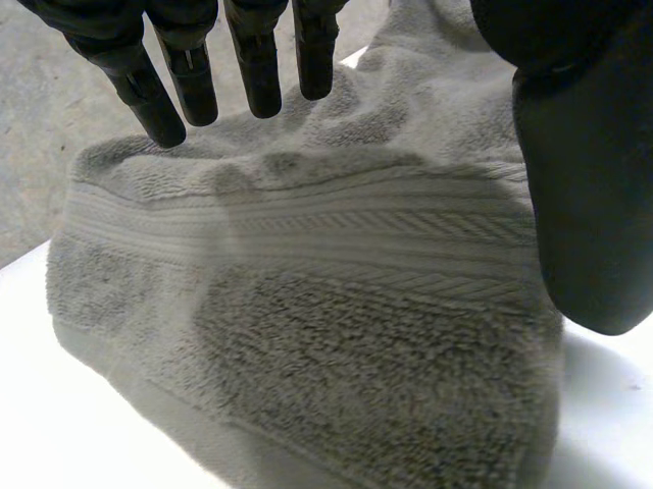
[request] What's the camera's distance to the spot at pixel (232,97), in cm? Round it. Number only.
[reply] 68
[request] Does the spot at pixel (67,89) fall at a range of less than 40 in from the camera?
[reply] yes
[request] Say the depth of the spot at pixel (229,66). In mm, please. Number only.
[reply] 670
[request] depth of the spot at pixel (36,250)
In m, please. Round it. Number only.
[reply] 0.57
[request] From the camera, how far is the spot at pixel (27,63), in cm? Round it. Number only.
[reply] 54
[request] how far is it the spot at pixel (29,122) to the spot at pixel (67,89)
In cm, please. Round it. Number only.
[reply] 7
